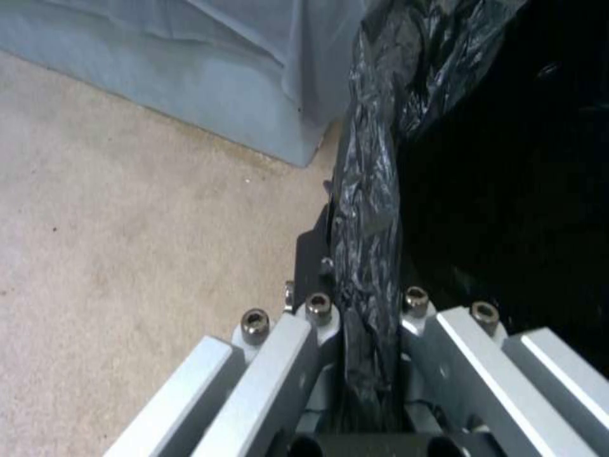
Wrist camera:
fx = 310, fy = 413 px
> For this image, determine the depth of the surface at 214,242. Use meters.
Roughly 0.545 meters.
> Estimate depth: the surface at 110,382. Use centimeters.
Roughly 45.3 centimeters.
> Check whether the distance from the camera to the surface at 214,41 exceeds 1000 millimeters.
No.
